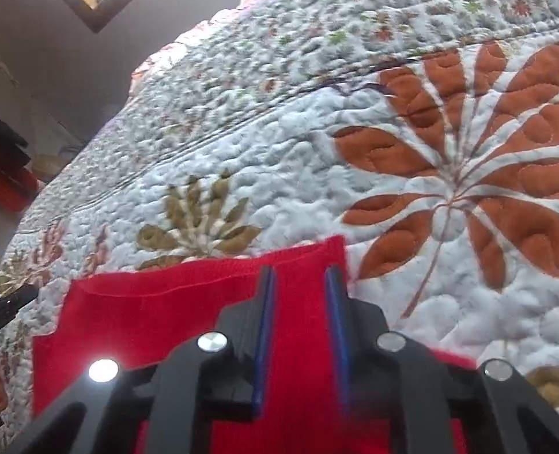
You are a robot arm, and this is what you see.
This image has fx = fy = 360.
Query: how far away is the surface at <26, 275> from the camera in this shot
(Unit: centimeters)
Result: 51.2 centimeters
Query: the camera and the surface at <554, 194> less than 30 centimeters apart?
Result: yes
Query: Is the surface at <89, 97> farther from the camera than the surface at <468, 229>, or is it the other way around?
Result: the surface at <89, 97>
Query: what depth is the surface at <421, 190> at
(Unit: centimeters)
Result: 16.9 centimeters
